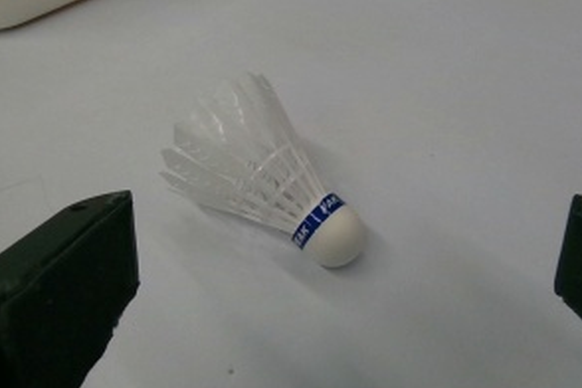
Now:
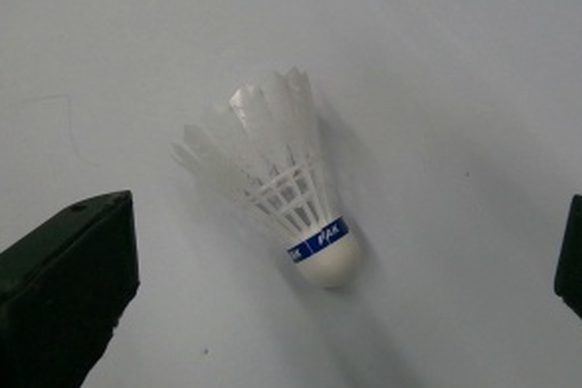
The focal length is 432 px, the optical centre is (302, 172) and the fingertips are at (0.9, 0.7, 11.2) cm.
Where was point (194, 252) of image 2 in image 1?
[194, 278]
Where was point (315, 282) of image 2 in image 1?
[327, 259]
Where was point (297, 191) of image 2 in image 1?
[290, 168]
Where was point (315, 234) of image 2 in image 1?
[316, 206]
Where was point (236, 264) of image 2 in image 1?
[240, 277]
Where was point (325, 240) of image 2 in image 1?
[328, 208]
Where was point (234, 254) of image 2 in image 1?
[236, 269]
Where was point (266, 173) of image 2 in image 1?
[258, 155]
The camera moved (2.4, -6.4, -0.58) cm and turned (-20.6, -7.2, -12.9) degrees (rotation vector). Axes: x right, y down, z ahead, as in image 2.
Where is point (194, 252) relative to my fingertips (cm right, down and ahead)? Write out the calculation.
Match in image 1: (194, 278)
Lens distortion: small
Corrected for the turn = (194, 278) rotated by (20.6, 7.2, 12.9) degrees = (249, 101)
Parallax in y = 101 - 252 = -151 px
Pixels from centre = 101 - 172 = -71 px
Depth = (focal length · move down - pixels from centre · move ahead) / parallax = (432 · (-6.4) - (-71) · (-0.58)) / (-151) = (-2764.8 - 41.18) / (-151) = -2805.98 / (-151) = 18.6 cm
Right of the camera = (x - centre x) · depth / focal length = (194 - 302) · 18.6 / 432 = -4.7 cm
Down from the camera = (y - centre y) · depth / focal length = (252 - 172) · 18.6 / 432 = 3.4 cm
Offset = (right, down, depth) - fingertips = (-4.7, 3.4, 18.6) - (0.9, 0.7, 11.2) = (-5.6, 2.7, 7.4) cm
Between the fingers? no
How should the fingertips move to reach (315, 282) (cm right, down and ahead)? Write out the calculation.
Match in image 1: (327, 259)
Lens distortion: small
Corrected for the turn = (327, 259) rotated by (20.6, 7.2, 12.9) degrees = (379, 113)
Parallax in y = 113 - 282 = -169 px
Pixels from centre = 113 - 172 = -59 px
Depth = (focal length · move down - pixels from centre · move ahead) / parallax = (432 · (-6.4) - (-59) · (-0.58)) / (-169) = (-2764.8 - 34.22) / (-169) = -2799.02 / (-169) = 16.6 cm
Right of the camera = (x - centre x) · depth / focal length = (315 - 302) · 16.6 / 432 = 0.5 cm
Down from the camera = (y - centre y) · depth / focal length = (282 - 172) · 16.6 / 432 = 4.2 cm
Offset = (right, down, depth) - fingertips = (0.5, 4.2, 16.6) - (0.9, 0.7, 11.2) = (-0.4, 3.5, 5.4) cm
Between the fingers? no
